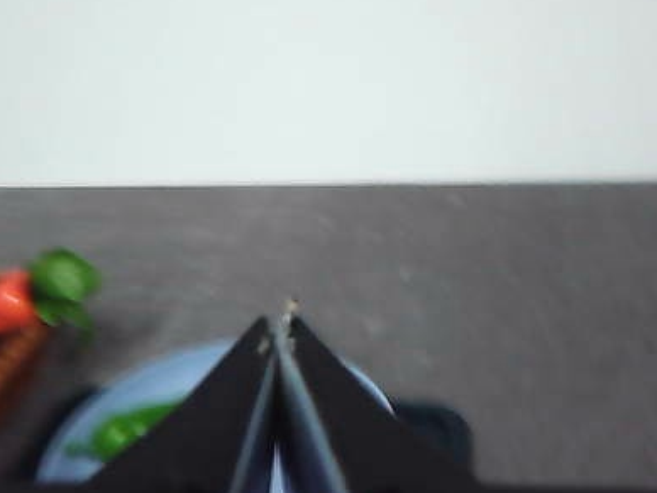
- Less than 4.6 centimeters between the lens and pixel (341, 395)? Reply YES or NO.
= NO
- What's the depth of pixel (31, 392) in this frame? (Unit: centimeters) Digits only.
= 54.2
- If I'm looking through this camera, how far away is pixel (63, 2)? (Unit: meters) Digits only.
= 0.759
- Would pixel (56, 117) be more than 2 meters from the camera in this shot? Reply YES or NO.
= NO
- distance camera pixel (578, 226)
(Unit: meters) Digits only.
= 0.702
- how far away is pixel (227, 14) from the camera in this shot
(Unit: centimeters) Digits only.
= 74.3
